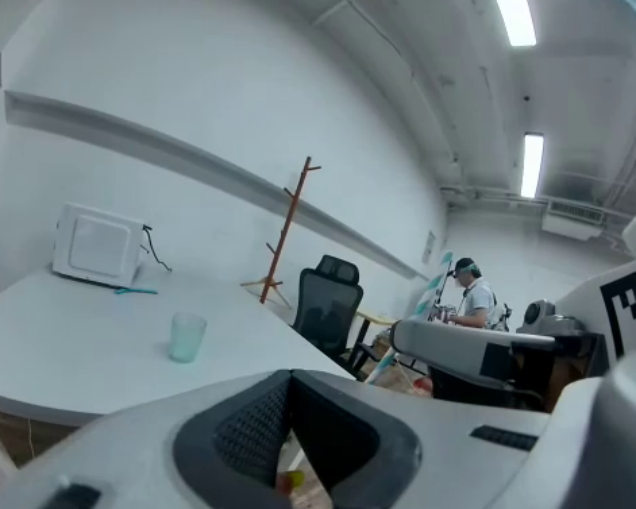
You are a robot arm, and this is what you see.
Which one is closer to the lens, the cup near column 187, row 335 or the surface at column 107, row 251, in this image?
The cup near column 187, row 335.
please estimate depth for the surface at column 359, row 212
In cm, please.
200.5 centimetres.
Tell me: the surface at column 388, row 207 or the surface at column 149, row 261, which is nearer the camera?
The surface at column 149, row 261.
what's the real distance the surface at column 203, row 347 to the cup near column 187, row 335
In cm, please.
12.1 centimetres.
The surface at column 417, row 195 and the surface at column 166, row 342: which is further from the camera?
The surface at column 417, row 195.
